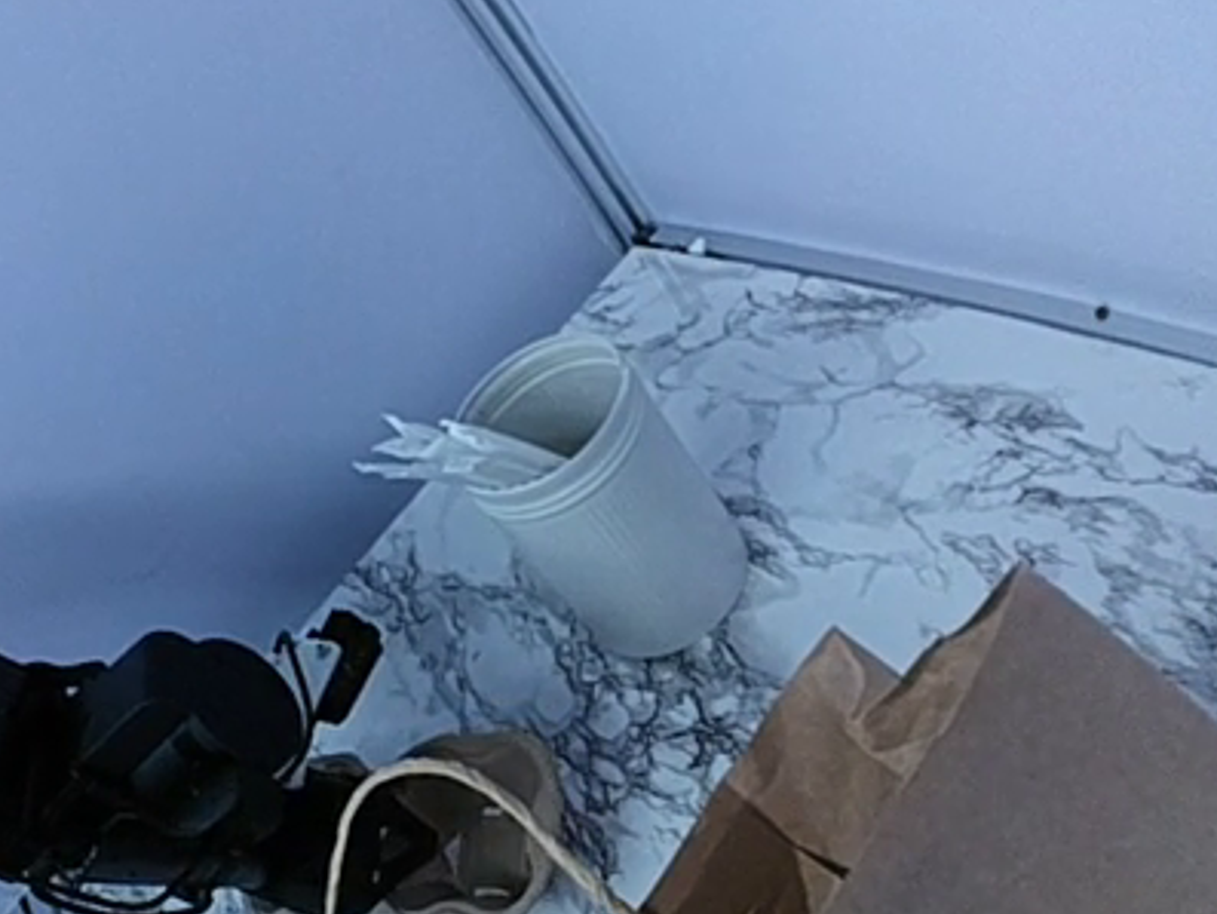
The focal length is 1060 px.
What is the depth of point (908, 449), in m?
0.570
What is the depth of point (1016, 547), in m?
0.492
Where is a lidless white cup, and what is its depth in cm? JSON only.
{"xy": [629, 535], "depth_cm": 52.2}
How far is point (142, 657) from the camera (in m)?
0.380
